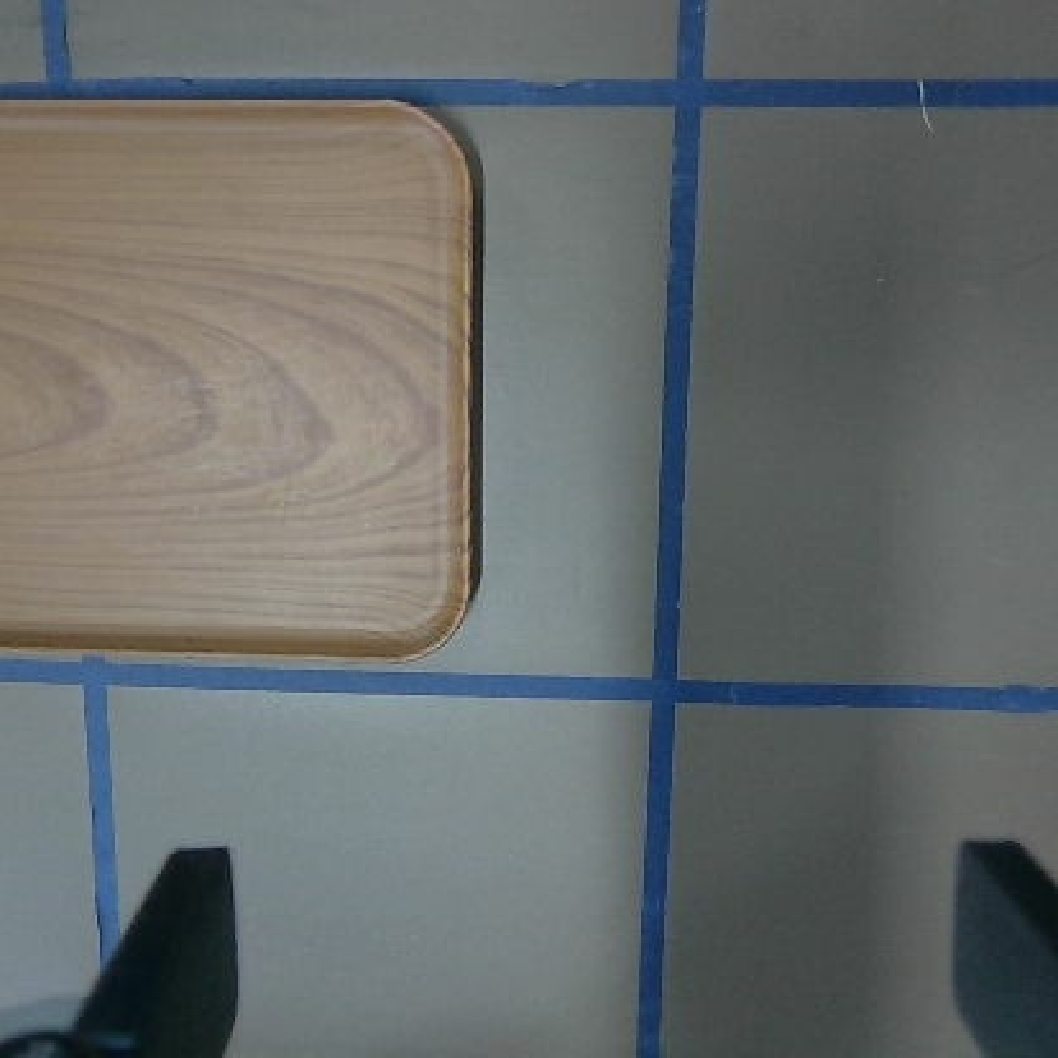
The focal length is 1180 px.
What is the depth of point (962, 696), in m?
0.486
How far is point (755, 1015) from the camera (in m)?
0.520
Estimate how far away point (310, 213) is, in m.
0.461
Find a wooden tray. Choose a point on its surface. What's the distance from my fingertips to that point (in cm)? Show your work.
Where the fingertips would meet: pixel (586, 873), depth ~ 16.0 cm
Wooden tray: pixel (83, 374), depth ~ 47.9 cm
Forward = object depth - fingertip depth = 47.9 - 16.0 = 31.9 cm
Right of the fingertips ~ -18.1 cm
Down from the fingertips ~ -8.6 cm
Straight-line distance = sqrt(forward**2 + right**2 + down**2) = sqrt(31.9**2 + (-18.1)**2 + (-8.6)**2) = 37.7 cm
